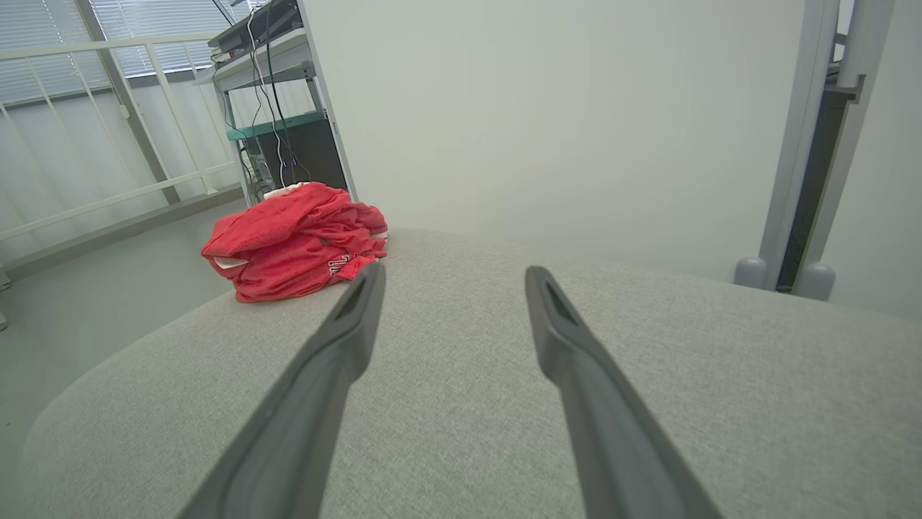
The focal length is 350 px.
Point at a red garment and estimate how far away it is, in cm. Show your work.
Location: (299, 236)
Edge pixels: (220, 273), (379, 212)
Size in the image = √((379 − 220)² + (273 − 212)²) = 170 px
Real size ≈ 20.2 cm
Depth = focal length × real size / size in the image = 350 × 20.2 / 170 = 41.6 cm
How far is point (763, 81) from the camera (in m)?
0.447
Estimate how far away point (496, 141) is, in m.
0.736
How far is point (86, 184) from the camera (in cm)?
211.4
